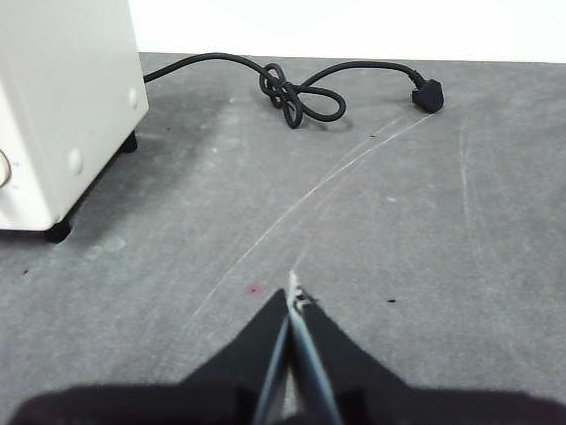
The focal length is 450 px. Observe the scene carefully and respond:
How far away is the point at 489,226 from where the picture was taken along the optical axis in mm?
344

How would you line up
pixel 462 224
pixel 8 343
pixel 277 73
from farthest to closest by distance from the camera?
pixel 277 73 > pixel 462 224 > pixel 8 343

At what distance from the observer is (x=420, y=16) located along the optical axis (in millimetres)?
652

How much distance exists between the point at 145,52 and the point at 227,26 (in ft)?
0.45

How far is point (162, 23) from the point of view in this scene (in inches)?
27.74

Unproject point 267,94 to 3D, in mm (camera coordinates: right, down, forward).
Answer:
(-19, -142, 543)

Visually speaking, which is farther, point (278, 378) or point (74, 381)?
point (74, 381)

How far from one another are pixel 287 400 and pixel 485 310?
0.14 m

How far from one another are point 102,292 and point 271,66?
13.79 inches

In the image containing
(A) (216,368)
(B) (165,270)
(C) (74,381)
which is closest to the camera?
(A) (216,368)

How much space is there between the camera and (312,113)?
1.602 ft

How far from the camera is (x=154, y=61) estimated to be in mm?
685

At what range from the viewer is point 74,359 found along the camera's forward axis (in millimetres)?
250

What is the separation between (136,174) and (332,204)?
18.2cm

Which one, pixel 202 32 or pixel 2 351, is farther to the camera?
pixel 202 32

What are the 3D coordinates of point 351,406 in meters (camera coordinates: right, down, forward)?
(0.010, 0.027, 0.063)

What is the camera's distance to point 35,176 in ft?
0.91

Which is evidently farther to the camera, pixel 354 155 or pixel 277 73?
pixel 277 73

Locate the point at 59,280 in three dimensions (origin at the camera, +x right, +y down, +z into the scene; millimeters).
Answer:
(-147, 45, 301)

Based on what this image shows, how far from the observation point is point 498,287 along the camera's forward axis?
0.29 meters

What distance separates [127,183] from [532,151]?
1.272 ft

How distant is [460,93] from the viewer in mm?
569
